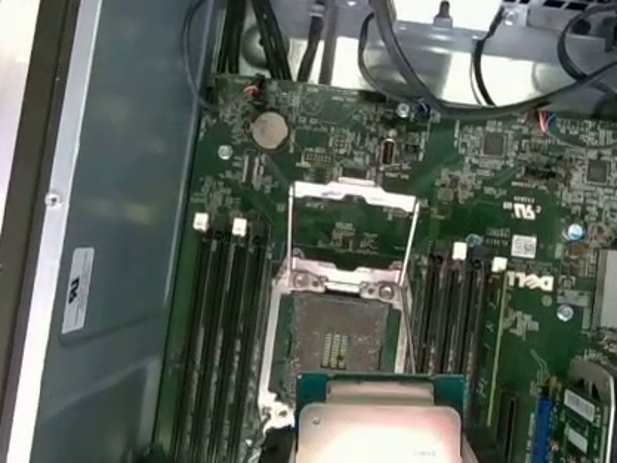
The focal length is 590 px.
1. What distance is the spot at pixel <6, 39> from the camera at? Tell me briefly.
Close to 35.8 cm.
2. distance from the spot at pixel <176, 340> to the spot at pixel <386, 388>? Tell me briefly.
Estimated: 19.3 cm.
3. How far apart are the spot at pixel <6, 39> and the spot at pixel <308, 51> in real space, point to point? Tell me briefly.
Approximately 18.3 cm.
4. please estimate depth for the spot at pixel <308, 51>
Tell me briefly.
33.9 cm.
5. How far is the spot at pixel <523, 250> from me, looking through this camera? Tell me briefly.
The spot at pixel <523, 250> sits about 31.3 cm away.
6. Say the depth of the spot at pixel <386, 388>. Tell me briefly.
15.6 cm, roughly.
